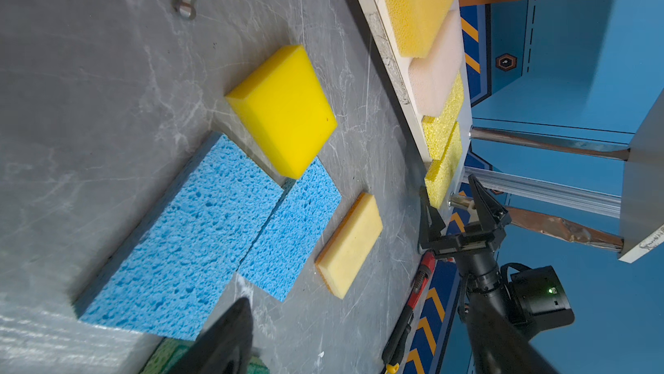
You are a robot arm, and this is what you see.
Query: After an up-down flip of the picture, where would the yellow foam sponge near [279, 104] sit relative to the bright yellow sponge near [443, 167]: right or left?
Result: left
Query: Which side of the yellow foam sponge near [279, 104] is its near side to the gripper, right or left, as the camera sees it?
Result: right
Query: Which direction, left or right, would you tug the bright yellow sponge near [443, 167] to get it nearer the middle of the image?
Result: left
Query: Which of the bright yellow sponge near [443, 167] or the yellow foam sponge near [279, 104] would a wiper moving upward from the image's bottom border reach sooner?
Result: the bright yellow sponge
